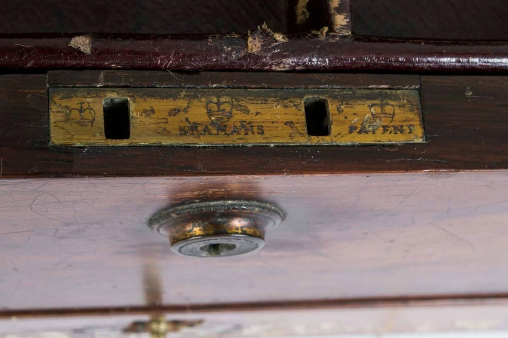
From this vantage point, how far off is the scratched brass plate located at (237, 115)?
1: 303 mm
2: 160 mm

2

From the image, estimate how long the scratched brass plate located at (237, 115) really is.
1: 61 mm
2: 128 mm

1

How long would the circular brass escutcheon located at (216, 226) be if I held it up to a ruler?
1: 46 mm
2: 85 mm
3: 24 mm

3

